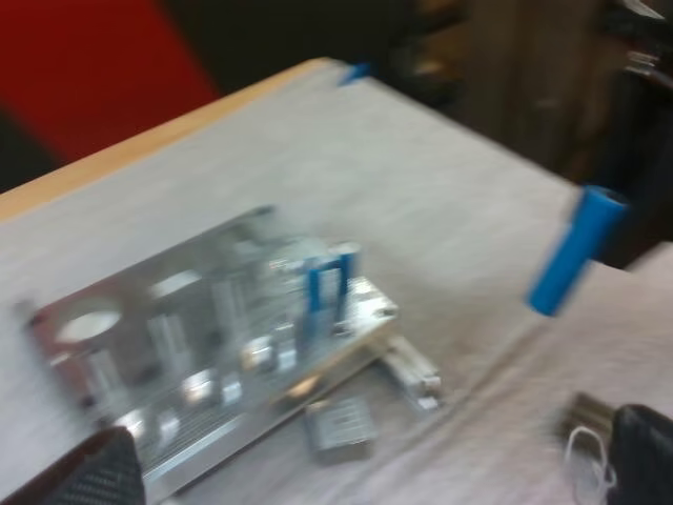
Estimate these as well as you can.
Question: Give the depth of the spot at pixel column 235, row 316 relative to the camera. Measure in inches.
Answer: about 20.2 inches

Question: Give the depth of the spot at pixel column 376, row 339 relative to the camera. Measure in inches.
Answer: about 20.4 inches

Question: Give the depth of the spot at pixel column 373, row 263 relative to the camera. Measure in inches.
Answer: about 25.2 inches

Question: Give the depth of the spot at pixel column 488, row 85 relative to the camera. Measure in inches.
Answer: about 65.0 inches

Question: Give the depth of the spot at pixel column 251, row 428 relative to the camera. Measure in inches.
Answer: about 18.4 inches

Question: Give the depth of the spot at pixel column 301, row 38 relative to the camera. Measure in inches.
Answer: about 51.2 inches

